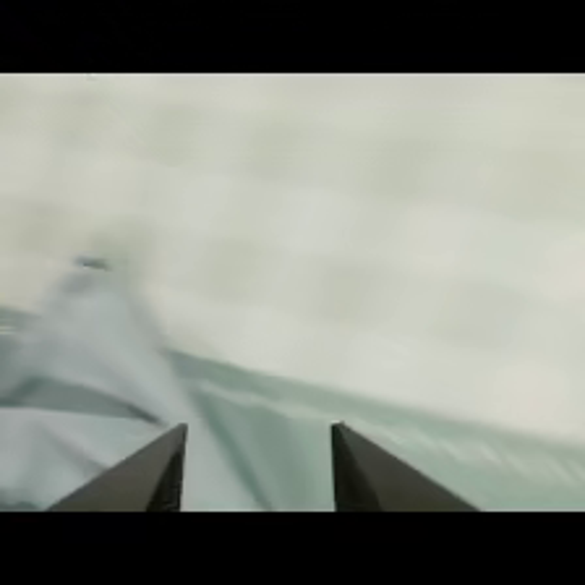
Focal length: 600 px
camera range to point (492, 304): 32.8 cm
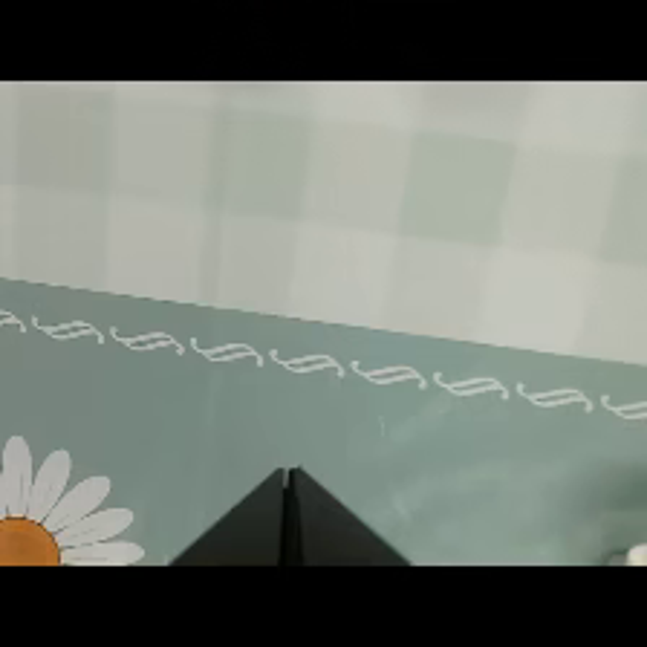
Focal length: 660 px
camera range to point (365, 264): 28.6 cm
